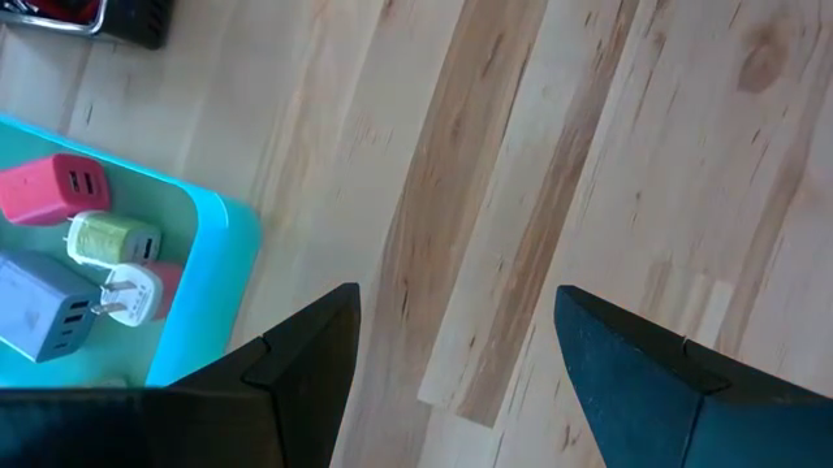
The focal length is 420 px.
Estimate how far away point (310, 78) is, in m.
0.246
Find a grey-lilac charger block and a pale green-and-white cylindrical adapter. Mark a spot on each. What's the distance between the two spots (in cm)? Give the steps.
Grey-lilac charger block: at (42, 308), depth ≈ 23.8 cm
Pale green-and-white cylindrical adapter: at (112, 239), depth ≈ 23.0 cm
Difference across the image ≈ 6.1 cm
Depth difference = 23.8 − 23.0 = 0.8 cm
Total distance = √(difference across the image² + depth difference²) = √(6.1² + 0.8²) = 6.2 cm
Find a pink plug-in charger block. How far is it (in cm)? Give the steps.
Pixel: (54, 189)
Opposite edges: (43, 158), (62, 221)
Size in pixels = √((62 − 43)² + (221 − 158)²) = 66 px
True size ≈ 3.7 cm
Distance from the camera = focal length × true size ÷ size in pixels = 420 × 3.7 ÷ 66 = 23.5 cm
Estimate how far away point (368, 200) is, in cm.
23.9
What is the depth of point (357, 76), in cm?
24.1
